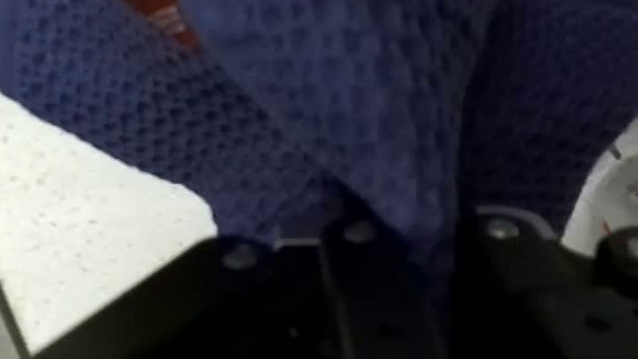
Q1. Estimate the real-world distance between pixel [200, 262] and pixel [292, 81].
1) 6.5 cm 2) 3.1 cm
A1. 2

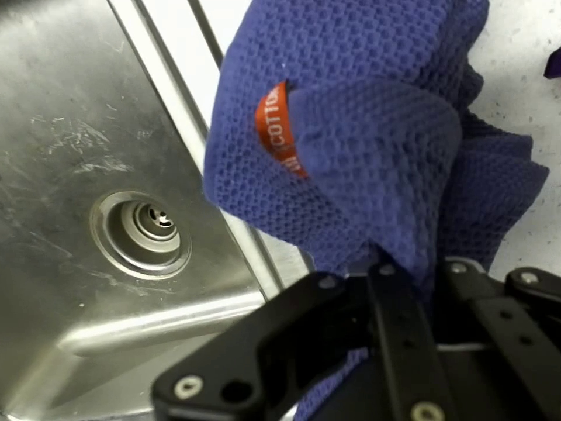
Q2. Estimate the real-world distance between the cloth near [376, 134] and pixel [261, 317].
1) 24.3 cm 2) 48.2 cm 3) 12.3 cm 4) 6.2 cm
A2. 4

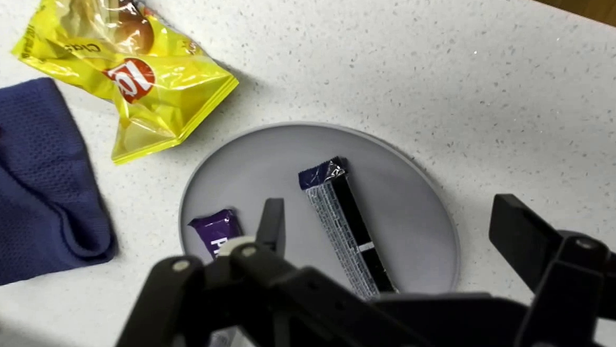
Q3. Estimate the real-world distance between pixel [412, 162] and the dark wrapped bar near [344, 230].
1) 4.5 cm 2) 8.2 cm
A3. 2

